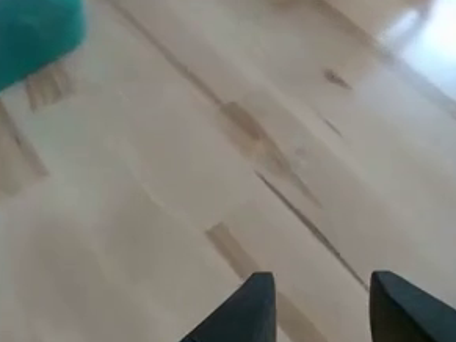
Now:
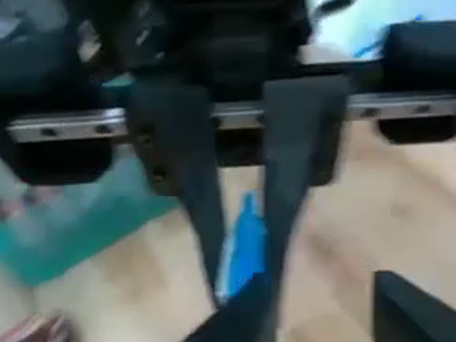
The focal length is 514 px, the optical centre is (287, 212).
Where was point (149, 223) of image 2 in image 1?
[8, 87]
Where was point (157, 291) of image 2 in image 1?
[30, 180]
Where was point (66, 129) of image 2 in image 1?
out of view
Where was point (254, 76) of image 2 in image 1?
moved
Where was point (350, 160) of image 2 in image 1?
[270, 10]
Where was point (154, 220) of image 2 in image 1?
[15, 82]
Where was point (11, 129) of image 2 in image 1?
moved
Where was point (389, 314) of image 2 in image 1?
on the gripper
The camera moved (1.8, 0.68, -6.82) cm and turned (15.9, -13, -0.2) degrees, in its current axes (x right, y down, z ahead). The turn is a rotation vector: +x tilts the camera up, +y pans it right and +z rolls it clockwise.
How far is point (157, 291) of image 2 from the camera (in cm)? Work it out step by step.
In image 1: (30, 180)
Lens distortion: small
With the camera's turn undone = (30, 180) rotated by (-15.9, 13, 0.2) degrees = (160, 321)
Shift in y = 321 - 291 = 30 px
Pixels from centre = 321 - 212 = 109 px
Depth = (focal length * move down - pixels from centre * move ahead) / shift = (514 * 0.68 - 109 * (-6.82)) / 30 = (349.52 - (-743.38)) / 30 = 1092.9 / 30 = 36.4 cm
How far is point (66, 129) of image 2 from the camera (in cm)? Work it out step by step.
In image 1: out of view, so can't triangulate
Depth by eye ≈ 18.1 cm
